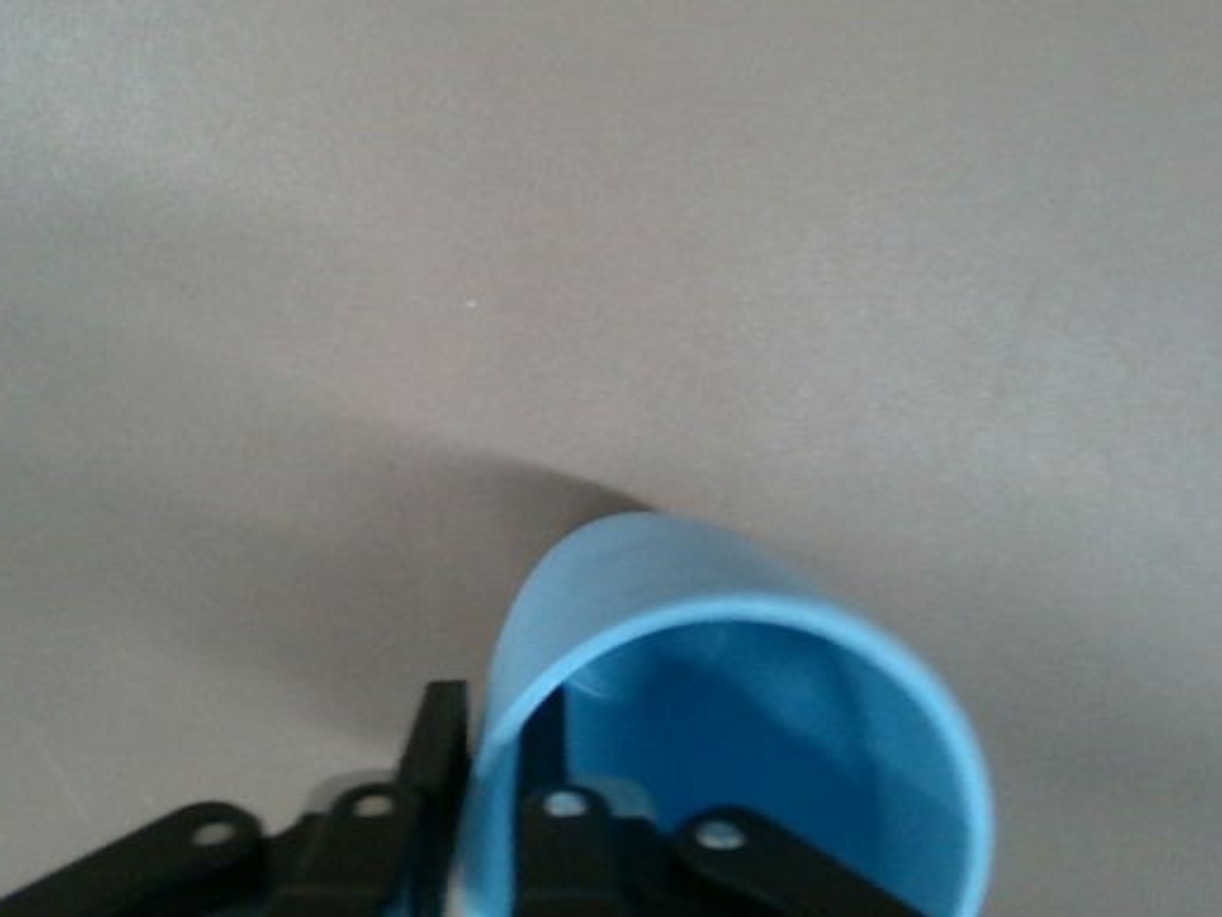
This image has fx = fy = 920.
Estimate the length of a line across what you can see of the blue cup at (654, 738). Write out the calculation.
Physical span ≈ 7.4 cm
Edge pixels: (477, 757), (958, 707)
Apparent span = √((958 - 477)² + (757 - 707)²) = 484 px
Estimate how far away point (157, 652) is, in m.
0.22
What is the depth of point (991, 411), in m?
0.22
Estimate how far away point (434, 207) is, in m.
0.21
